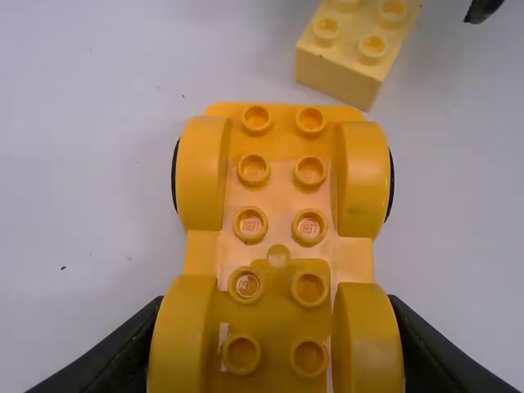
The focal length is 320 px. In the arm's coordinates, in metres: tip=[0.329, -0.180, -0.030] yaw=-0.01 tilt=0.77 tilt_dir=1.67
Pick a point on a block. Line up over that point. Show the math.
Block: pixel (350, 44)
Spot straight below the gripper: (273, 314)
Error right in the picture ≈ 0.029 m
Error up in the picture ≈ 0.086 m
Picture right, in the arm's axes = (cos(yaw), sin(yaw)) = (cos(-0.01), sin(-0.01)) = (1.000, -0.010)
Picture up, in the arm's axes = (-sin(yaw), cos(yaw)) = (0.010, 1.000)
Move = error right × picture right + error up × picture up = 0.029 × (1.000, -0.010) + 0.086 × (0.010, 1.000) = (0.030, 0.086) m
New position = tip + move = (0.329, -0.180) + (0.030, 0.086) = (0.359, -0.094) m
Distance to move = √(0.030² + 0.086²) = 0.091 m
Lined up before moving (within 0.02 m)? 0.091 ≥ 0.02, so no
